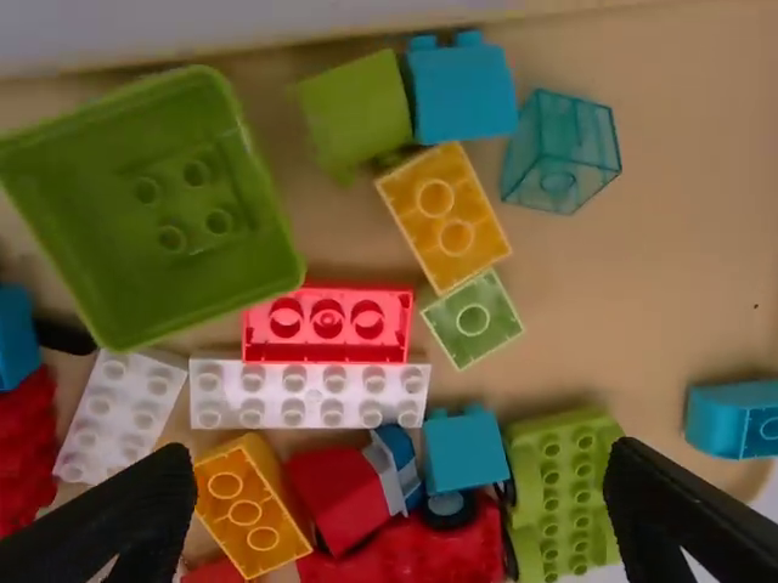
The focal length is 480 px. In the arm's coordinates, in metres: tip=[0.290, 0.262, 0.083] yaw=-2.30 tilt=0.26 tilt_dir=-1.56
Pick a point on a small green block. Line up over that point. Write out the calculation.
Small green block: at (472, 318)
Spot straight below the gripper: (353, 316)
Gap right in the picture ≈ 0.045 m
Gap up in the picture ≈ 0.000 m
Picture right, in the arm's axes = (cos(yaw), sin(yaw)) = (cos(-2.30), sin(-2.30)) = (-0.666, -0.746)
Picture up, in the arm's axes = (-sin(yaw), cos(yaw)) = (0.746, -0.666)
Move = gap right × picture right + gap up × picture up = 0.045 × (-0.666, -0.746) + 0.000 × (0.746, -0.666) = (-0.030, -0.034) m
New position = tip + move = (0.290, 0.262) + (-0.030, -0.034) = (0.260, 0.228) m
Length of the move = √((-0.030)² + (-0.034)²) = 0.045 m
Lined up to begin with (within 0.02 m)? 0.045 ≥ 0.02, so no
